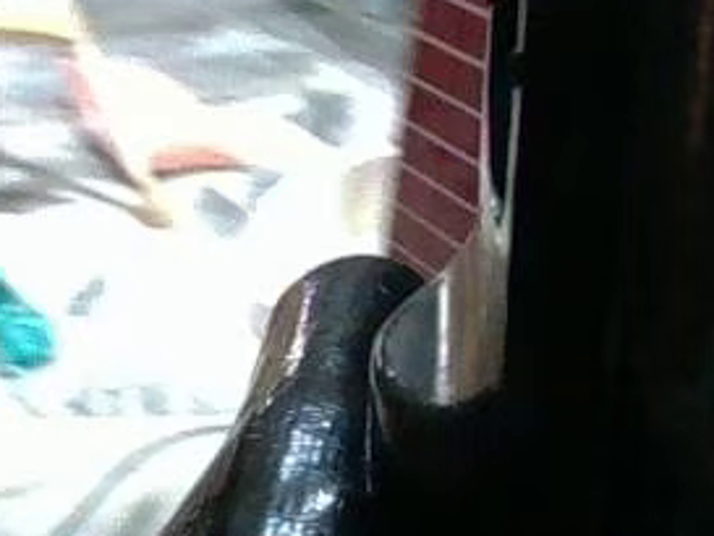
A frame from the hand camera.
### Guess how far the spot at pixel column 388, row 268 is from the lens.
About 3.5 in.

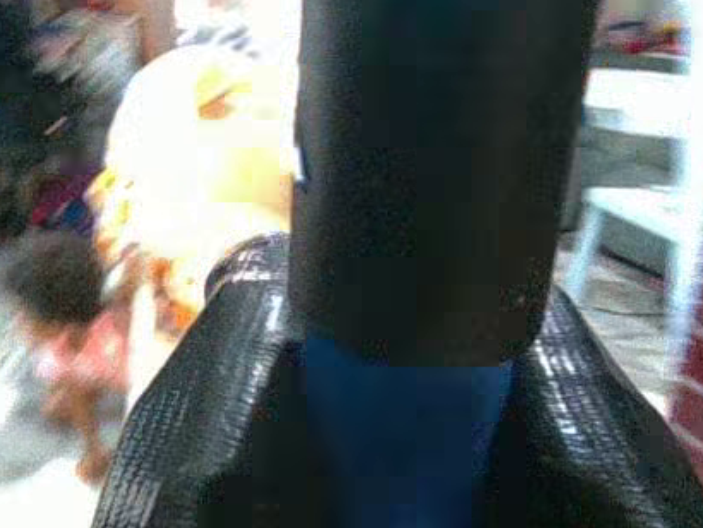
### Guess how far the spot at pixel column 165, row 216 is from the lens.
About 47.7 in.

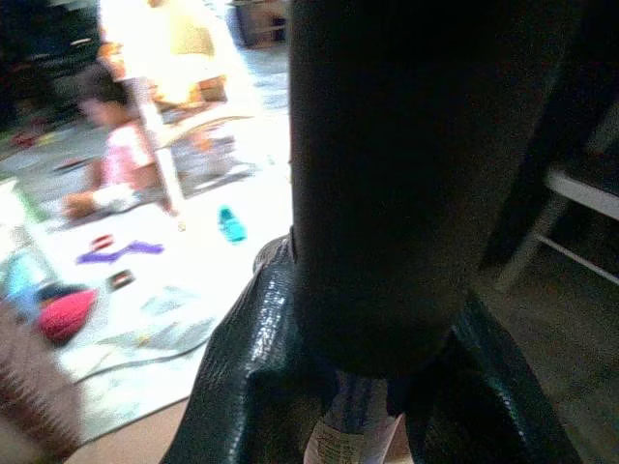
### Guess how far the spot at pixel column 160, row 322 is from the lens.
About 45.5 in.

